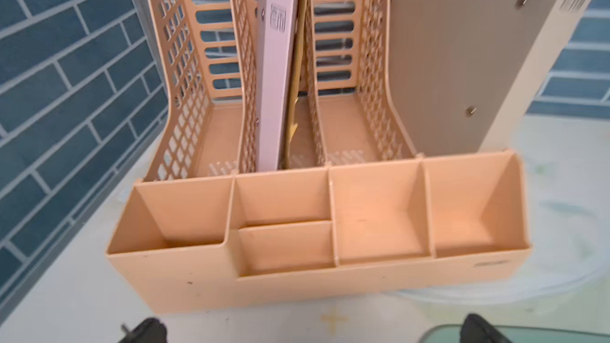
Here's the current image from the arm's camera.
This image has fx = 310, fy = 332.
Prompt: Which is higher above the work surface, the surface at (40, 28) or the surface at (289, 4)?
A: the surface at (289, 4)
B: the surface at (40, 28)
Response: A

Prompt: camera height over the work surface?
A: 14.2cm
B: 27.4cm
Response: B

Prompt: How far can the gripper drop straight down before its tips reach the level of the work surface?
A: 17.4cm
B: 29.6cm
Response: A

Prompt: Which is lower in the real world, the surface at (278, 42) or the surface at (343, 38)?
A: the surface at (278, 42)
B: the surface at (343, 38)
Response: B

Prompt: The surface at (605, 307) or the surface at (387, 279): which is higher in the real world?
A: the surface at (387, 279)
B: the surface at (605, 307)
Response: A

